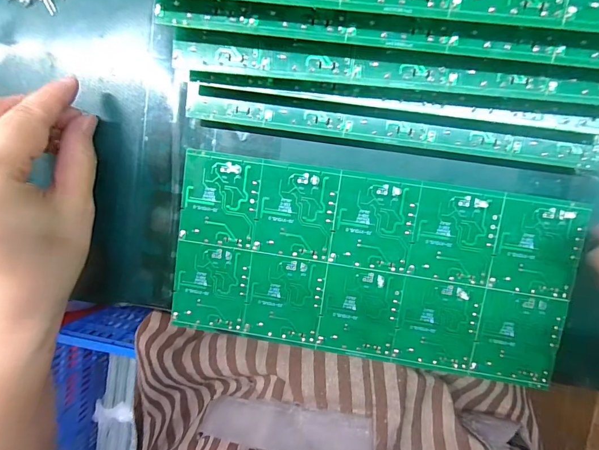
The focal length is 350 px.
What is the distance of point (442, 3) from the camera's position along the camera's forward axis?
0.15m

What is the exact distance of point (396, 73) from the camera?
0.560ft

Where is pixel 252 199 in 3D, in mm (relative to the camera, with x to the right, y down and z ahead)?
(-27, -14, 207)

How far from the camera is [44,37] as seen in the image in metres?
0.23

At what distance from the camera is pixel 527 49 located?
0.499 ft

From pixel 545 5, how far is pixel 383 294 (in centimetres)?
15.1

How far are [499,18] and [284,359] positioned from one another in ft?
0.76

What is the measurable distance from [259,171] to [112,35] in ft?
0.40

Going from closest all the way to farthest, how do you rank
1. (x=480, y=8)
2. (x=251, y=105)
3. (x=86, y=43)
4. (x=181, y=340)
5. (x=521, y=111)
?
(x=480, y=8) → (x=521, y=111) → (x=251, y=105) → (x=86, y=43) → (x=181, y=340)

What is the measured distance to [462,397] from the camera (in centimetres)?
28.3

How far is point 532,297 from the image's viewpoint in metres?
0.19

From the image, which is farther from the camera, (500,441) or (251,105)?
(500,441)

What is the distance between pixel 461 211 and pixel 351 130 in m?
0.08

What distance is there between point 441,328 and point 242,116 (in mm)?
168

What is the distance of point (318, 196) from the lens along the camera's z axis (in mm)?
202

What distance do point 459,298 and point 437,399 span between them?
0.10m

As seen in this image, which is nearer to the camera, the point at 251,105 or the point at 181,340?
the point at 251,105

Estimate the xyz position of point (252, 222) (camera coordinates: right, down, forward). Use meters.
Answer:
(-0.027, -0.001, 0.208)

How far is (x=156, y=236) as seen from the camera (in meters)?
0.23

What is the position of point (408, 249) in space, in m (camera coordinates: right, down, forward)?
(0.063, 0.014, 0.197)

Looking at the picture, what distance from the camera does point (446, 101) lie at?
0.588 feet

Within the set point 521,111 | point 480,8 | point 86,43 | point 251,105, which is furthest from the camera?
point 86,43

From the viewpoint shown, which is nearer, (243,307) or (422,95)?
(422,95)
